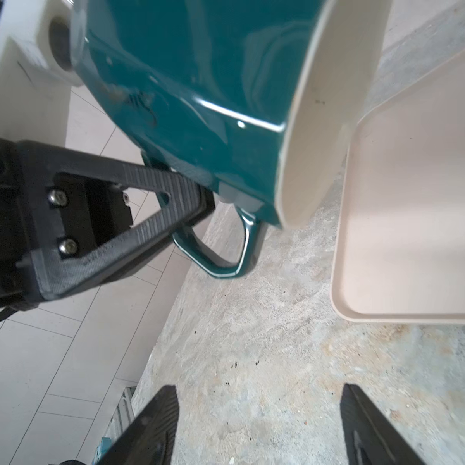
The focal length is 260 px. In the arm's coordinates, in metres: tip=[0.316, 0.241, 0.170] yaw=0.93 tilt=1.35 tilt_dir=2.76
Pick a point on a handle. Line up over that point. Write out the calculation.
Handle: pixel (221, 268)
Where the gripper would land: (447, 452)
Error right in the image ~ 0.002 m
Error up in the image ~ 0.041 m
Image right, in the arm's axes = (cos(yaw), sin(yaw)) = (cos(0.93), sin(0.93)) = (0.598, 0.802)
Image up, in the arm's axes = (-sin(yaw), cos(yaw)) = (-0.802, 0.598)
Move = error right * image right + error up * image up = 0.002 * (0.598, 0.802) + 0.041 * (-0.802, 0.598) = (-0.032, 0.026) m
New position = tip + move = (0.316, 0.241) + (-0.032, 0.026) = (0.284, 0.267) m
Distance to move = sqrt((-0.032)**2 + 0.026**2) = 0.041 m
Lined up before the move (within 0.02 m)? 0.041 >= 0.02, so no
